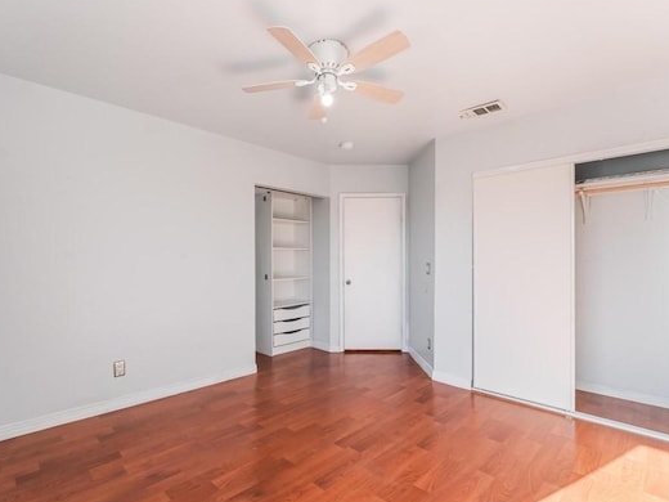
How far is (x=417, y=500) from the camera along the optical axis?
185 cm

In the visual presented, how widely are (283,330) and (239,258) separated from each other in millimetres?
1363

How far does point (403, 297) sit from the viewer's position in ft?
15.5

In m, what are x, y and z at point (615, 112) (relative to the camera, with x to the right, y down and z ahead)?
(2.05, -1.01, 2.79)

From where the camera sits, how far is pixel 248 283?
12.6 ft

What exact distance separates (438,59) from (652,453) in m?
2.84

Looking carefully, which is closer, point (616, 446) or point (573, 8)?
point (573, 8)

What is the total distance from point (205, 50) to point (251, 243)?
2.10 meters

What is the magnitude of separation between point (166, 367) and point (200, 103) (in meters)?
2.29

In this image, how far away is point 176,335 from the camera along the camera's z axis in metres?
3.21

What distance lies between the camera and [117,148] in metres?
2.87

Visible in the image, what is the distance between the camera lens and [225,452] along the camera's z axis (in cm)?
224

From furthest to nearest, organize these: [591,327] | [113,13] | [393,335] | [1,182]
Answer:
[393,335] > [591,327] > [1,182] > [113,13]

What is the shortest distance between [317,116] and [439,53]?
822 mm

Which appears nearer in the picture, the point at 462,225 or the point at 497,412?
the point at 497,412

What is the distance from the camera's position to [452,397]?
10.7ft

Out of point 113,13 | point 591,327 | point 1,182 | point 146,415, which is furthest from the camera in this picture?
point 591,327

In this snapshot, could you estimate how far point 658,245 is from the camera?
3.15m

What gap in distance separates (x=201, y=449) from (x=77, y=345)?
4.23 feet

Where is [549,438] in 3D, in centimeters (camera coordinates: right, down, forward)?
(149, 130, 255)

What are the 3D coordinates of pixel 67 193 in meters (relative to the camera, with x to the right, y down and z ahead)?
(-2.02, -0.43, 2.60)

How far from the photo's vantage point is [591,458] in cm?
230

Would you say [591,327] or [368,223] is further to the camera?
[368,223]
